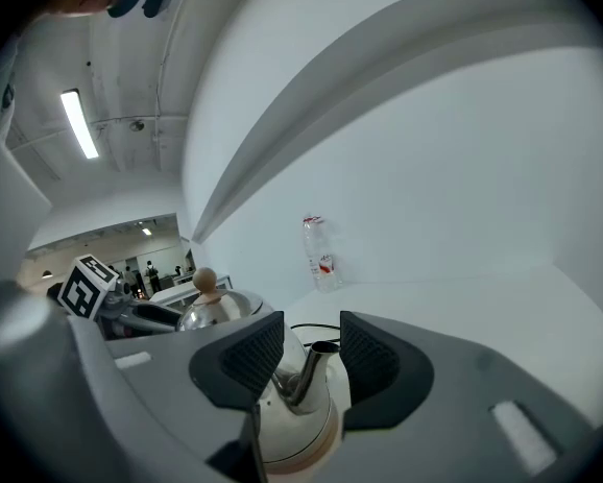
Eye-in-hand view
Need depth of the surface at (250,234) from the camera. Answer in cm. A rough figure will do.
Roughly 110 cm.
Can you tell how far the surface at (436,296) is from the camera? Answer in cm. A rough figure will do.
Roughly 32 cm.
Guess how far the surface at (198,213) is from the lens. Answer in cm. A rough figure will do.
Roughly 159 cm.
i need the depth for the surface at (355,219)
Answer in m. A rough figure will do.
Roughly 0.52 m.
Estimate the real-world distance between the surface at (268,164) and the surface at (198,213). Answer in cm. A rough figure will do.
Roughly 126 cm.
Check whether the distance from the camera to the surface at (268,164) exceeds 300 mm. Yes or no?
Yes.
